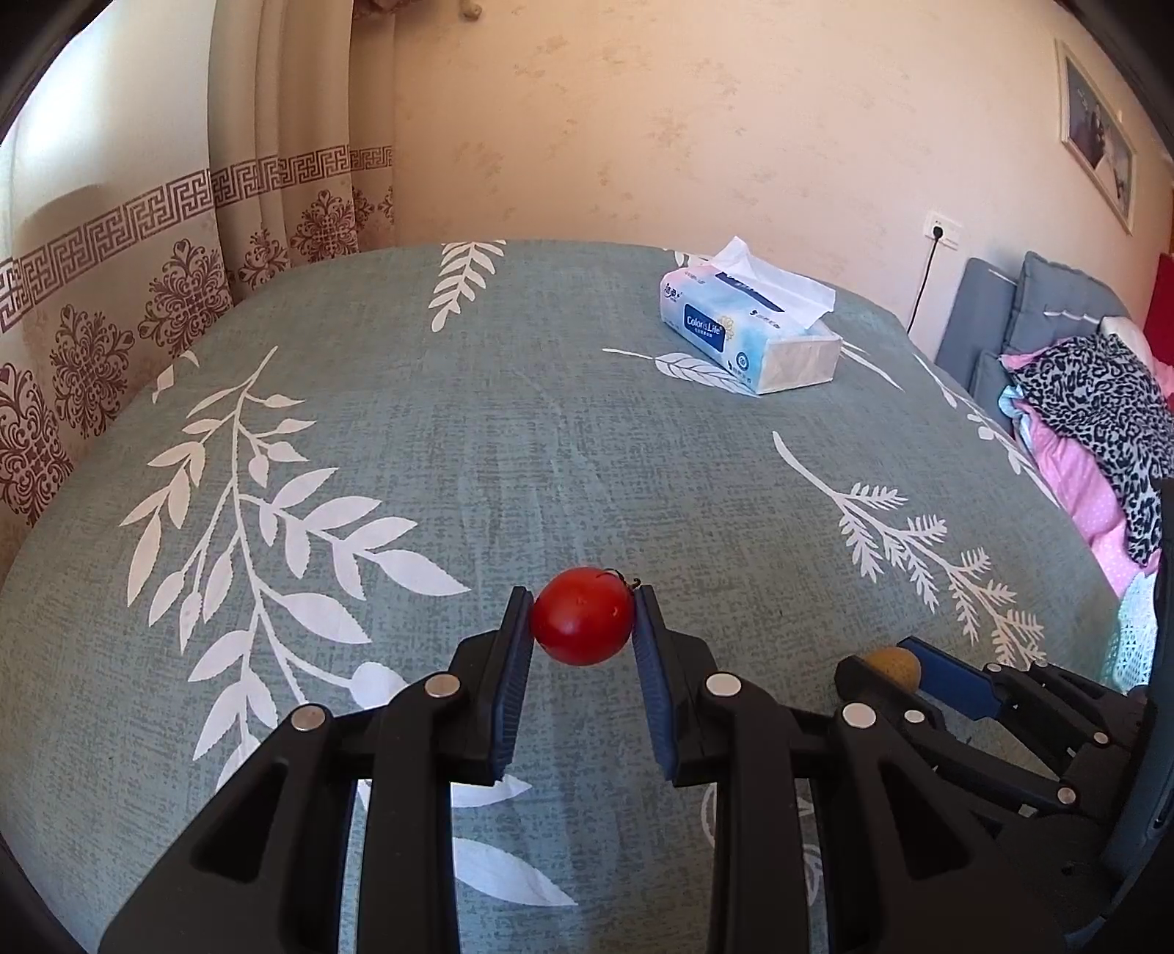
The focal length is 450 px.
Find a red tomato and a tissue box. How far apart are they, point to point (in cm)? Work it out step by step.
Red tomato: at (585, 614), depth ≈ 10.9 cm
Tissue box: at (752, 332), depth ≈ 27.0 cm
Difference in the image plane ≈ 17.2 cm
Depth difference = 27.0 − 10.9 = 16.1 cm
Distance = √(difference in the image plane² + depth difference²) = √(17.2² + 16.1²) = 23.6 cm
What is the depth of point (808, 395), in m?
0.29
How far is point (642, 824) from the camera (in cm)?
11.1
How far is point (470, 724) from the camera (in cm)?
6.9
